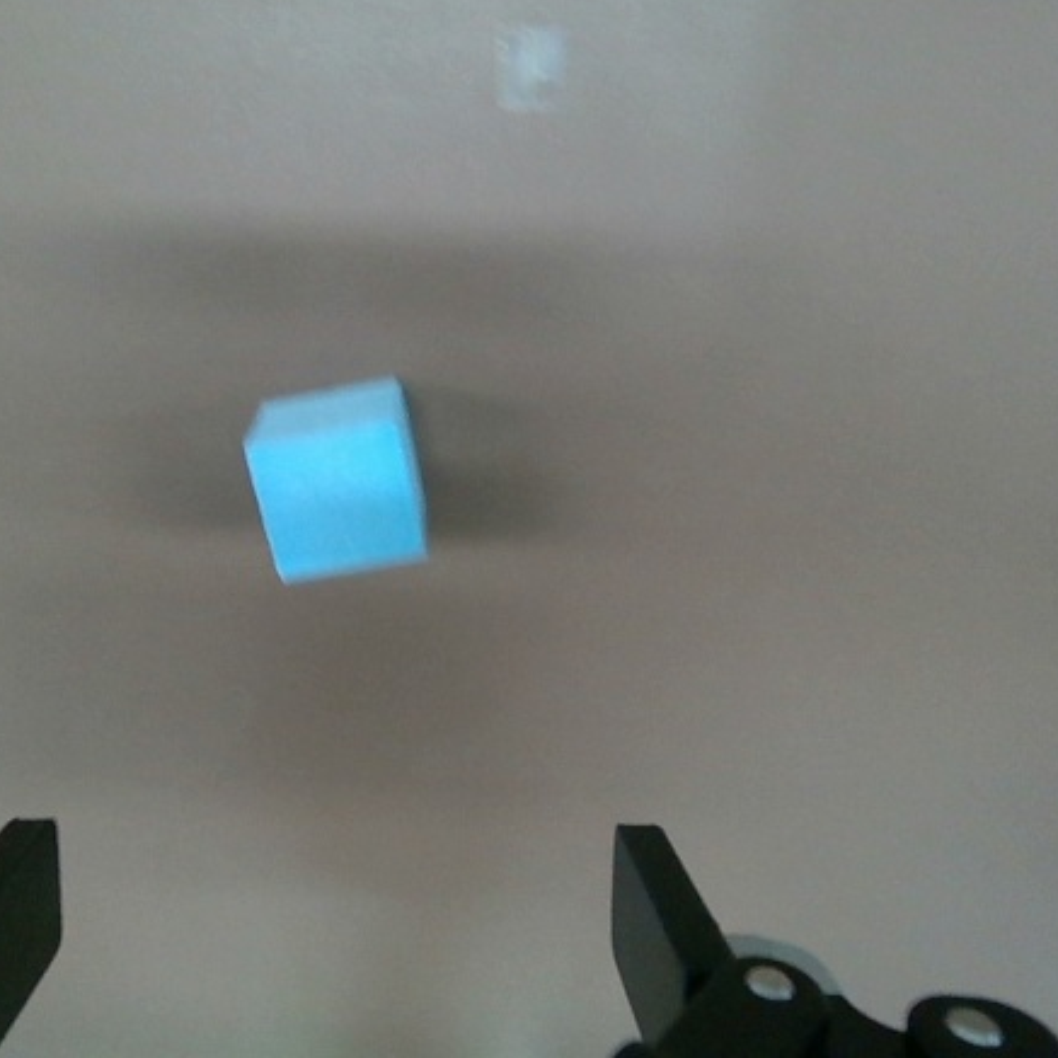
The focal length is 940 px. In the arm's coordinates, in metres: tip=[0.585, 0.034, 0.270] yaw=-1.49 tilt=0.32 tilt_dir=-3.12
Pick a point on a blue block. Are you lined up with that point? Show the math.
Blue block: at (337, 478)
Where the gripper would land: (381, 419)
Error right in the picture ≈ -0.018 m
Error up in the picture ≈ -0.022 m
Picture right, in the arm's axes = (cos(yaw), sin(yaw)) = (cos(-1.49), sin(-1.49)) = (0.081, -0.997)
Picture up, in the arm's axes = (-sin(yaw), cos(yaw)) = (0.997, 0.081)
Move = error right · picture right + error up · picture up = -0.018 · (0.081, -0.997) + (-0.022) · (0.997, 0.081) = (-0.023, 0.016) m
Target = tip + move = (0.585, 0.034) + (-0.023, 0.016) = (0.562, 0.050) m
Distance to move = √((-0.023)² + 0.016²) = 0.028 m
Lined up (within 0.02 m)? 0.028 ≥ 0.02, so no
